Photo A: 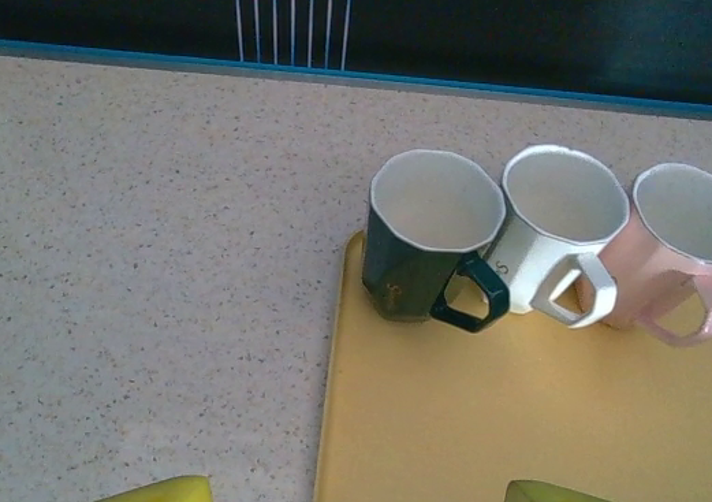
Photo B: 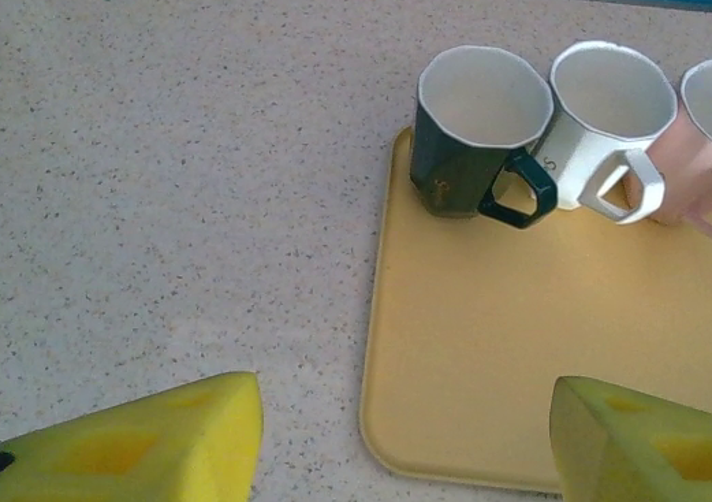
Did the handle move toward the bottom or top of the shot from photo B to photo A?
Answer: bottom
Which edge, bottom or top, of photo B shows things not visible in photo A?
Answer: bottom
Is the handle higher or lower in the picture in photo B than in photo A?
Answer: higher
